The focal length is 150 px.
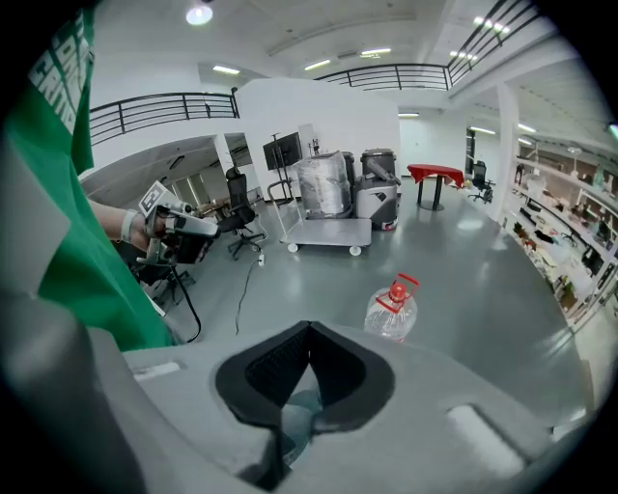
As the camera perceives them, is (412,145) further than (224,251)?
Yes

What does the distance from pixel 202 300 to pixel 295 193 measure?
330.8cm

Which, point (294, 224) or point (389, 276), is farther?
point (294, 224)

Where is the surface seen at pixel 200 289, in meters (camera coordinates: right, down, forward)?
(-1.413, 0.535, 1.618)

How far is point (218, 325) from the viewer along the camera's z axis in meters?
1.143

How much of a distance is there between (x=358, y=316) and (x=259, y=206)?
14.284 ft

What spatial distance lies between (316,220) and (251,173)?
3.765 metres

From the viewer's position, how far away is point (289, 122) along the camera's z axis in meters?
2.858

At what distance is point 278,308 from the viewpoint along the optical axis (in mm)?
1222

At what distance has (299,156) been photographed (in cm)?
299.7

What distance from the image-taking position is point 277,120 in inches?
115.24

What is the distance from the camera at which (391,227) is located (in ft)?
6.101

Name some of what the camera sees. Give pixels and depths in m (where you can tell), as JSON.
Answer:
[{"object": "railed mezzanine", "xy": [146, 108]}, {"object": "red table", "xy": [436, 173], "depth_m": 1.679}]

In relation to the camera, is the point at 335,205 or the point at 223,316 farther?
the point at 335,205

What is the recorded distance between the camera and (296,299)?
1.265 m

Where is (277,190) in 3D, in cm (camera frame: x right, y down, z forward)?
(-93.9, -176.2, 418.5)

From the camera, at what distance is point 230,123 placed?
3048 millimetres

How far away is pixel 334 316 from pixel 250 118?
505.8cm
